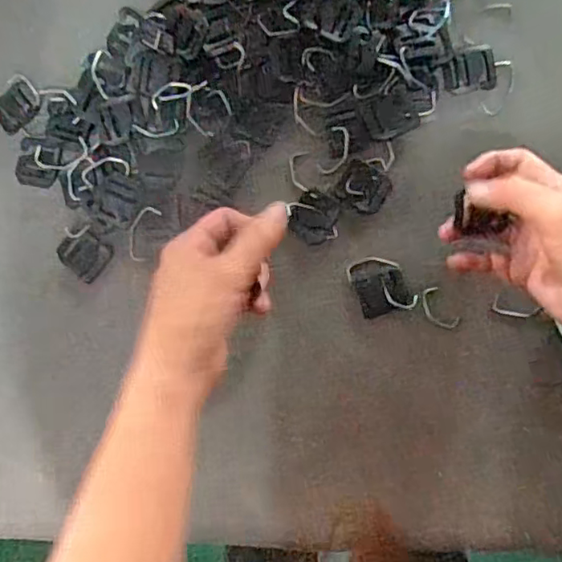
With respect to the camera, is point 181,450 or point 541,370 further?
point 541,370

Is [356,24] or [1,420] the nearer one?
[356,24]

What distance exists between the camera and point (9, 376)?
44.1 centimetres

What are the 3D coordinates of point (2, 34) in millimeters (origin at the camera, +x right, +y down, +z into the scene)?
(-206, -183, 431)

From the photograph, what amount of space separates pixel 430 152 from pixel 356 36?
0.094 meters

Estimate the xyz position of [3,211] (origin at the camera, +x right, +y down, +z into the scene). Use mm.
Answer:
(-204, -51, 428)

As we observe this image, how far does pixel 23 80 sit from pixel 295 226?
22.6 cm

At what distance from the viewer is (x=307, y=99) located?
16.08 inches

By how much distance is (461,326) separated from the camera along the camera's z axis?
406 millimetres

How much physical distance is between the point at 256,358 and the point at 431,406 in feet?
0.424

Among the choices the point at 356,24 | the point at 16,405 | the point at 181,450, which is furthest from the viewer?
the point at 16,405

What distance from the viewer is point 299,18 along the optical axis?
39.8cm

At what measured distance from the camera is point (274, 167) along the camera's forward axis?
412 millimetres

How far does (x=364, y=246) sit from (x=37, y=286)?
241 mm

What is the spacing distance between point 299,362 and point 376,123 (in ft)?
0.581

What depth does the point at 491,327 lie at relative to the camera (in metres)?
0.402

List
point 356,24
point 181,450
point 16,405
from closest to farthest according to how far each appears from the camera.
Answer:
point 181,450
point 356,24
point 16,405

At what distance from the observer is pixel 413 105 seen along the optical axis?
40.3 cm

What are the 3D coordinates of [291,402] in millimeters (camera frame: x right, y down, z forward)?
(8, 88, 419)

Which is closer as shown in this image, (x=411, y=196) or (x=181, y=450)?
(x=181, y=450)

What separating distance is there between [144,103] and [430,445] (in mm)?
320

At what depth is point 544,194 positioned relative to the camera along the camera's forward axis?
305 millimetres

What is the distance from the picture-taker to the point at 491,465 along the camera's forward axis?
1.351 ft
